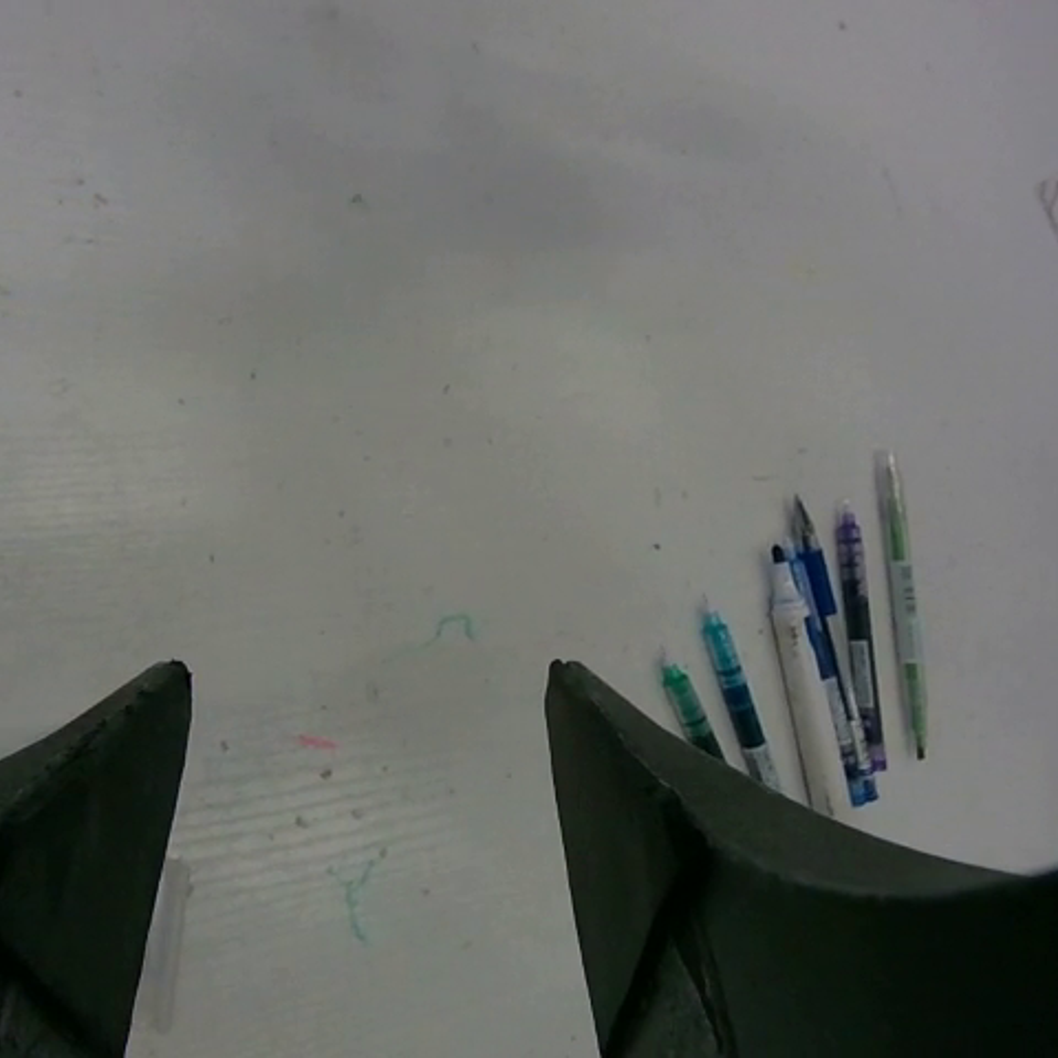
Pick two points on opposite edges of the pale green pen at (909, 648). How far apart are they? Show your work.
Physical size ≈ 14.6 cm
Opposite edges: (888, 451), (921, 758)
Size in pixels = sqrt((921 - 888)^2 + (758 - 451)^2) = 309 px
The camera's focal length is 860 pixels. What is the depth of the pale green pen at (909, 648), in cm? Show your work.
Depth = focal length * physical size / size in pixels = 860 * 14.6 / 309 = 40.6 cm
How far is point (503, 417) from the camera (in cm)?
30.9
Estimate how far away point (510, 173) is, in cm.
32.4
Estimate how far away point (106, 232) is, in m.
0.248
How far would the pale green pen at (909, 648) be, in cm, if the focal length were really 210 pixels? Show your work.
Depth = focal length * physical size / size in pixels = 210 * 14.6 / 309 = 9.9 cm
